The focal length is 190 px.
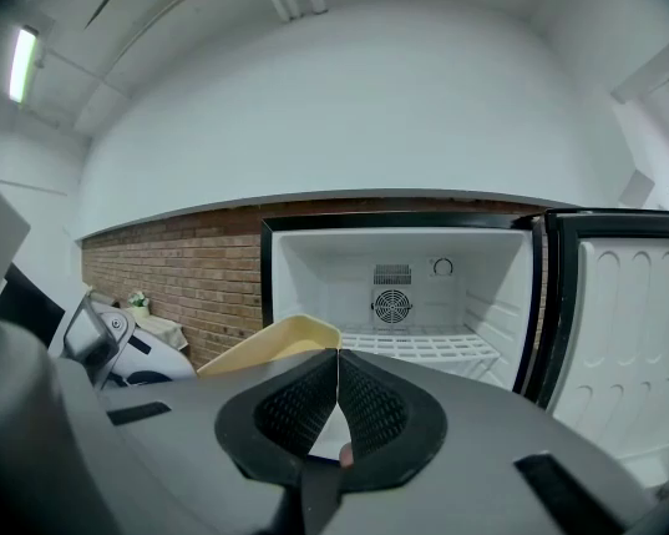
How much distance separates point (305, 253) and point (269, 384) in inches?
12.05

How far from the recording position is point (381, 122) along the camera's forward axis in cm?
60.3

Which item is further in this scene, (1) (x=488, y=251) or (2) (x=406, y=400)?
(1) (x=488, y=251)

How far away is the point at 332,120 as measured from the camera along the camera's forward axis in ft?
2.096

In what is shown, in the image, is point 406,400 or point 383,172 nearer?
point 406,400

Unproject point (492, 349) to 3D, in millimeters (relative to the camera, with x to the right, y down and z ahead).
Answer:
(274, 150, 256)

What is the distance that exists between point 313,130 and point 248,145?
1.013 feet

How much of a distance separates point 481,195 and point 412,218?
0.619 metres

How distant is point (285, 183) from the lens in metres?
0.690

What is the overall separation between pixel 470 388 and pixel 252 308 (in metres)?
0.968

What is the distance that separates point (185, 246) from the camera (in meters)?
0.974

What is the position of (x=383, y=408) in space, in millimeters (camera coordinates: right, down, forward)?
(20, 61, 70)

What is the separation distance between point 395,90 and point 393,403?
978 millimetres

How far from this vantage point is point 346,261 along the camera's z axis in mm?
462

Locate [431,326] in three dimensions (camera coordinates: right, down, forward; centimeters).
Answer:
(23.0, 14.3, 41.0)

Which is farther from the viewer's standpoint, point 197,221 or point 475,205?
point 197,221

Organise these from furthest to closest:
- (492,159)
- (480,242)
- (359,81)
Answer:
(359,81) > (492,159) > (480,242)

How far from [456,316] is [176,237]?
144.5 cm

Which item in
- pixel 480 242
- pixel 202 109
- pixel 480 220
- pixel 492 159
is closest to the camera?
pixel 480 220

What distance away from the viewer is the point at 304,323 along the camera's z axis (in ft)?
0.725

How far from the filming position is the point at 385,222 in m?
0.233

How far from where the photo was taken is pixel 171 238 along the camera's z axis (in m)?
0.998

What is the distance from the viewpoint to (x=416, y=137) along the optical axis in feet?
1.915
